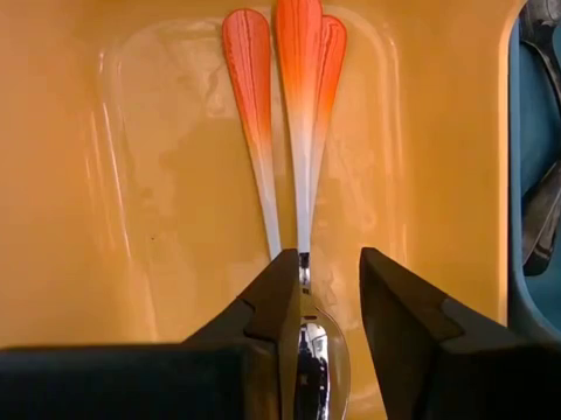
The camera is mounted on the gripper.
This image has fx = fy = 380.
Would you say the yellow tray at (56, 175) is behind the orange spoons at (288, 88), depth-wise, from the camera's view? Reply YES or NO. NO
